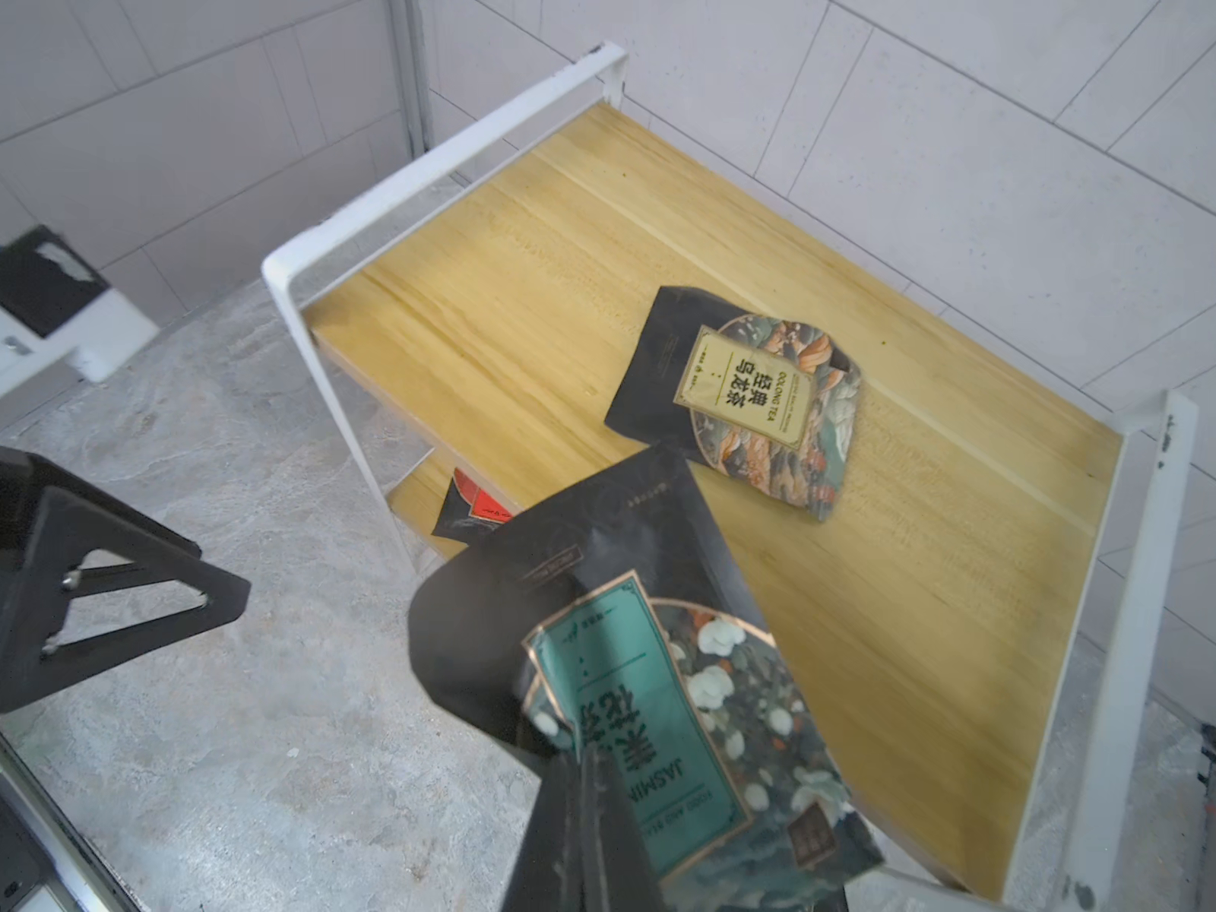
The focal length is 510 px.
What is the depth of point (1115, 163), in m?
0.337
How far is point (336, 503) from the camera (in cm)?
51.9
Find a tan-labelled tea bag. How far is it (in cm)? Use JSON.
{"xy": [746, 396], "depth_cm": 19.9}
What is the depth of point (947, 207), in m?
0.411
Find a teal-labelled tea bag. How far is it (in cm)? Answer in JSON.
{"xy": [644, 694], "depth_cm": 9.9}
